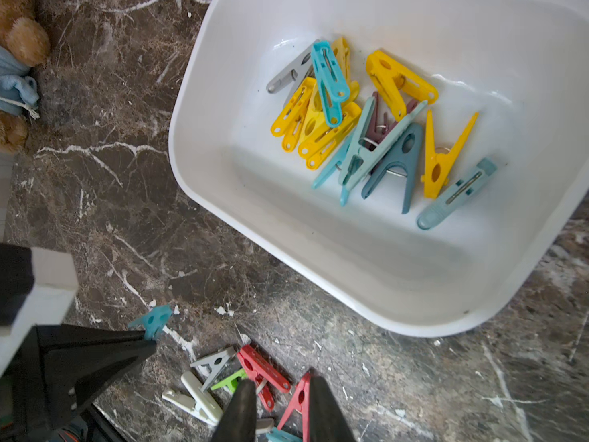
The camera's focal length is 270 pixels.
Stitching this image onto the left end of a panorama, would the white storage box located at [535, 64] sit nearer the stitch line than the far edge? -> Yes
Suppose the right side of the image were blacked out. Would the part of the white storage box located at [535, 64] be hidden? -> Yes
